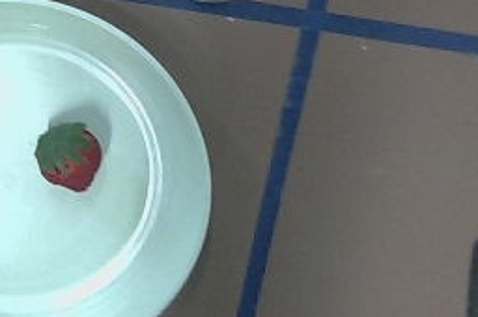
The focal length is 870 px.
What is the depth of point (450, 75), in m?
0.440
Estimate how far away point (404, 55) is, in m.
0.437
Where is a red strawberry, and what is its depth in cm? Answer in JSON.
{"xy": [66, 148], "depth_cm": 42.2}
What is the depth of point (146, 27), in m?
0.432
